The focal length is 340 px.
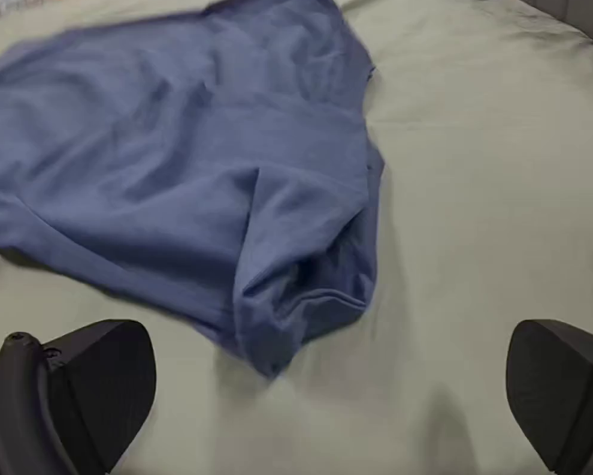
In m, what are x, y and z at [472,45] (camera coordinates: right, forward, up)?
(0.249, 0.382, 0.263)

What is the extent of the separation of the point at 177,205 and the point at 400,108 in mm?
197

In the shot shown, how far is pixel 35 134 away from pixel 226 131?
0.182m

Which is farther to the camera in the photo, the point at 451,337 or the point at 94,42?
the point at 94,42

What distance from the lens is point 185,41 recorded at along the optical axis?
0.353 meters

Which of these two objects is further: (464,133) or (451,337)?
(464,133)

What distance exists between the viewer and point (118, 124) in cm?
23.4

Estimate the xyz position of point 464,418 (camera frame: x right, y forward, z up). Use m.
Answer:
(0.064, 0.117, -0.076)

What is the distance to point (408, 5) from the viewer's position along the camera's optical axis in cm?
53.3

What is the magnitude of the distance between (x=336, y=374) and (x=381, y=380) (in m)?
0.018

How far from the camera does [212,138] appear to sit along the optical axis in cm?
22.3

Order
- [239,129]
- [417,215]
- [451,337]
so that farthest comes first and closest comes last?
[239,129]
[417,215]
[451,337]

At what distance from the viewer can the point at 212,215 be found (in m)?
0.167

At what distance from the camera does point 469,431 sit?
113 mm

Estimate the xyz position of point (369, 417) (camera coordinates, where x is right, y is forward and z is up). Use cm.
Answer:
(2.6, 12.1, -7.1)

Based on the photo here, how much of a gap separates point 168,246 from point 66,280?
68mm

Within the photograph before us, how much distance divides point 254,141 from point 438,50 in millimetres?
307

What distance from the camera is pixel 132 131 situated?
0.231 m

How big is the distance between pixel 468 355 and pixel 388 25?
0.464 meters

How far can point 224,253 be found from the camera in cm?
15.7

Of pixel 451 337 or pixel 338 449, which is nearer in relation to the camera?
pixel 338 449

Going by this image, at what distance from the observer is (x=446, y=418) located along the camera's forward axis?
0.118 m

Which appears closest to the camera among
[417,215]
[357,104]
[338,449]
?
[338,449]
